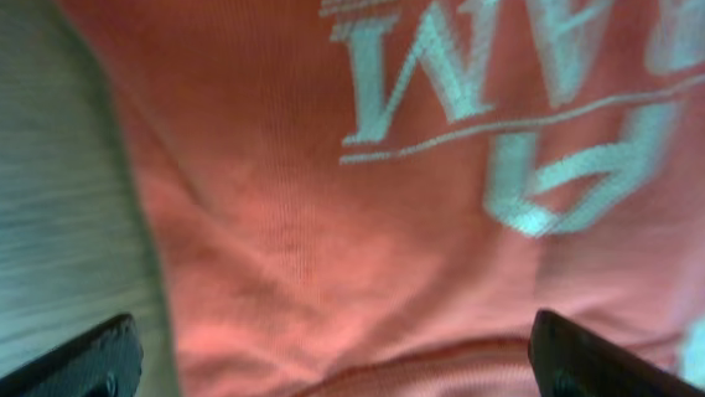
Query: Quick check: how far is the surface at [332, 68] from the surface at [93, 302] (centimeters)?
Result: 9.1 centimeters.
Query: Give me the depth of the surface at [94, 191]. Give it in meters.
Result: 0.095 meters.
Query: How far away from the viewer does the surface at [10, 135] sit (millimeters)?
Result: 83 millimeters.
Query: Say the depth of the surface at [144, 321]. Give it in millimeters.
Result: 119 millimeters.
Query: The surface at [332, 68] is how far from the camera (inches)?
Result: 4.0 inches.
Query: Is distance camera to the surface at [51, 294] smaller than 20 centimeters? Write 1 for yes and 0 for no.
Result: 1
